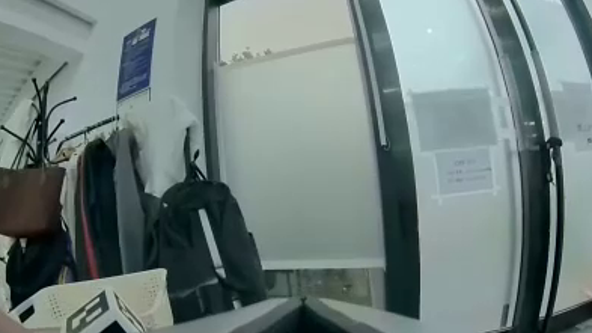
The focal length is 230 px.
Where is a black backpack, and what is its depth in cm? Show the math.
Position in the image: (208, 250)
Opposite edges: (158, 240), (241, 218)
Size in the image = √((241 - 158)² + (240 - 218)²) = 86 px
Physical size ≈ 27.8 cm
Distance from the camera = focal length × physical size / size in the image = 230 × 27.8 / 86 = 74.3 cm
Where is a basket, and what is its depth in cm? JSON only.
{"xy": [142, 290], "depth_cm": 49.7}
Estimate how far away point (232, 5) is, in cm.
128.3
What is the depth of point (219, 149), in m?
1.30
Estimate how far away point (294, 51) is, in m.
1.19
